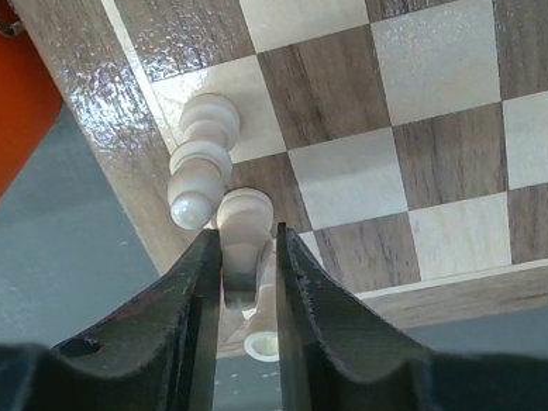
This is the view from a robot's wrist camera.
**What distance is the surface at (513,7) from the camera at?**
That's 131 millimeters.

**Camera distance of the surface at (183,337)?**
Somewhere near 81 millimeters.

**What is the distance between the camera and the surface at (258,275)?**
Looks like 145 millimeters.

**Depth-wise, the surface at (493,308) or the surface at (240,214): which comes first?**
The surface at (240,214) is closer to the camera.

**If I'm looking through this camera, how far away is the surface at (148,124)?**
It's 153 millimeters away.

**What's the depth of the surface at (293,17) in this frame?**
Its depth is about 134 millimeters.

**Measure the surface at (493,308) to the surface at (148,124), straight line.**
132 millimeters or so.

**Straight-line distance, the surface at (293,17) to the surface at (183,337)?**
Roughly 86 millimeters.

